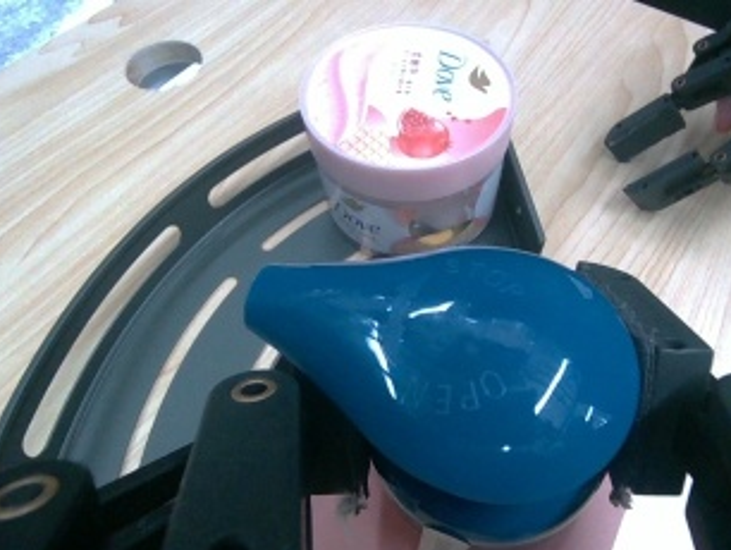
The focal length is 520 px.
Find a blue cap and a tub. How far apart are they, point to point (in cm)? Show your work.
Blue cap: pixel (462, 383), depth ≈ 6.8 cm
Tub: pixel (407, 127), depth ≈ 21.8 cm
Offset across the image ≈ 8.1 cm
Depth offset = 21.8 − 6.8 = 15.0 cm
Total distance = √(offset across the image² + depth offset²) = √(8.1² + 15.0²) = 17.0 cm
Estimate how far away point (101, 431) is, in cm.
22.5
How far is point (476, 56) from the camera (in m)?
0.24
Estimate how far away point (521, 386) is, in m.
0.07
